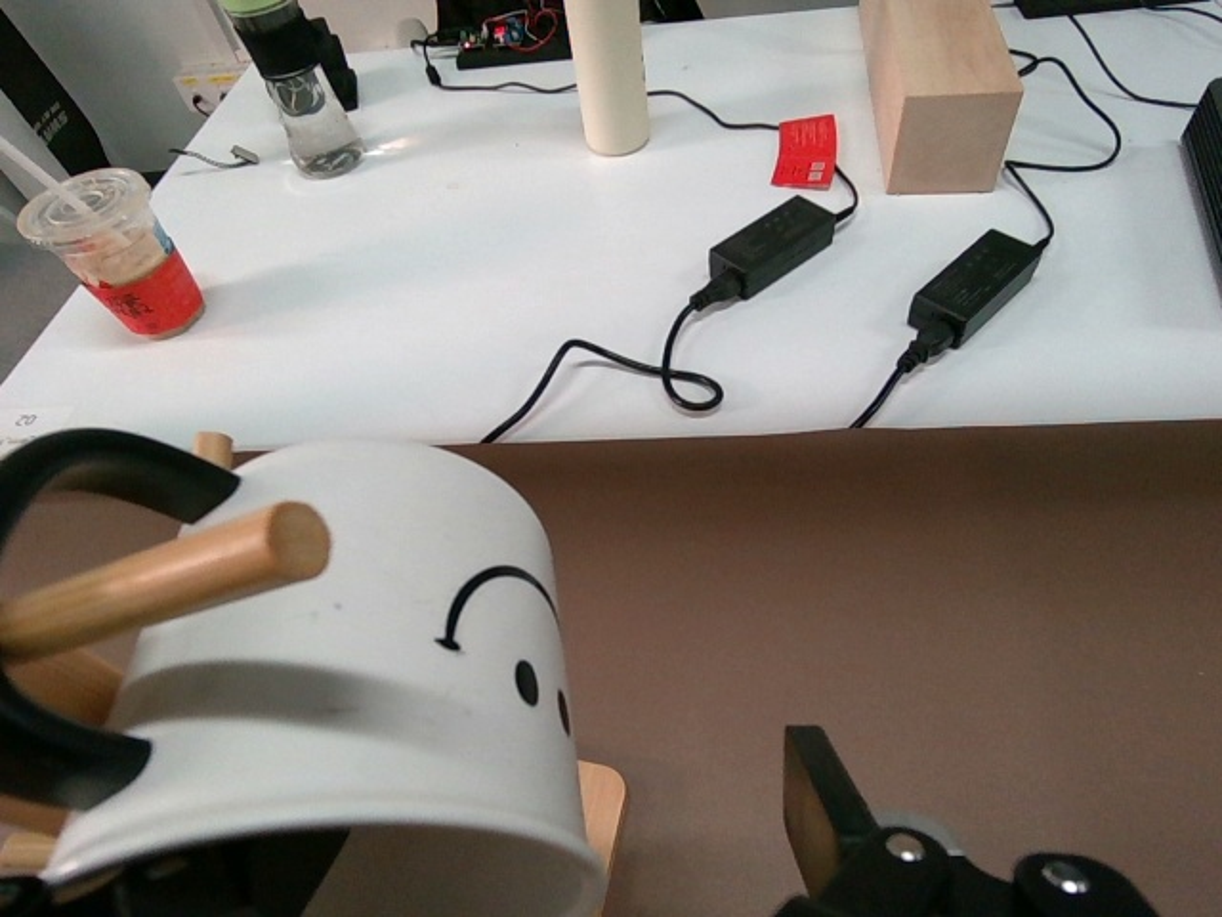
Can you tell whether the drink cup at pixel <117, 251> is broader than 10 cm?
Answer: No
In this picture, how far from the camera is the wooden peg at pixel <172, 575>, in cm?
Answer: 8.8 cm
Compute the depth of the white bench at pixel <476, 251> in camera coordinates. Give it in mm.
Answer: 682 mm
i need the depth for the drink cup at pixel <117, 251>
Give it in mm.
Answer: 594 mm
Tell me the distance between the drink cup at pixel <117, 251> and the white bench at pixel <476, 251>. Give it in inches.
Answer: 11.4 in
